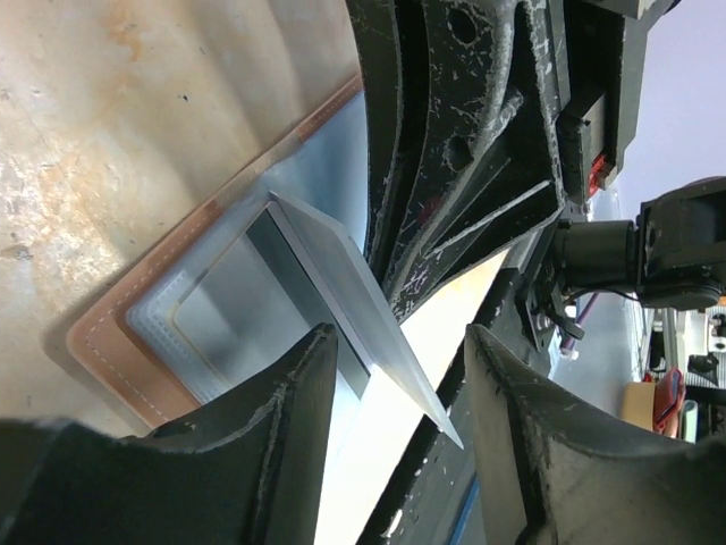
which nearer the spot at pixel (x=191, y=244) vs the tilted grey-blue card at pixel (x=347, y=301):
spot at pixel (x=191, y=244)
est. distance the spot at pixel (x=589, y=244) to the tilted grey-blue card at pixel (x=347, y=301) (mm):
297
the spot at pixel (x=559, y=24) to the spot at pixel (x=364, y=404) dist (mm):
166
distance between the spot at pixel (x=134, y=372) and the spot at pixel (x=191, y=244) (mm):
37
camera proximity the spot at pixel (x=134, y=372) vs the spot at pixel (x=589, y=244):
spot at pixel (x=134, y=372)
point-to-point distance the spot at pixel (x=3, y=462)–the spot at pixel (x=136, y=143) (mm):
119
